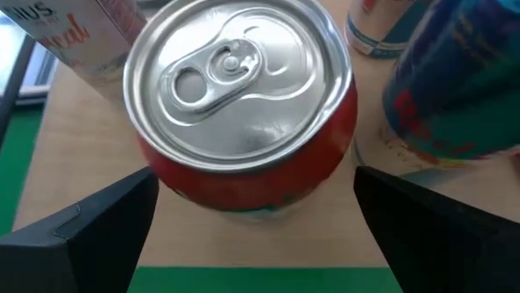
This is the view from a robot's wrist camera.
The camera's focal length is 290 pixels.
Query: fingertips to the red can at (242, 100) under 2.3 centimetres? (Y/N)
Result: N
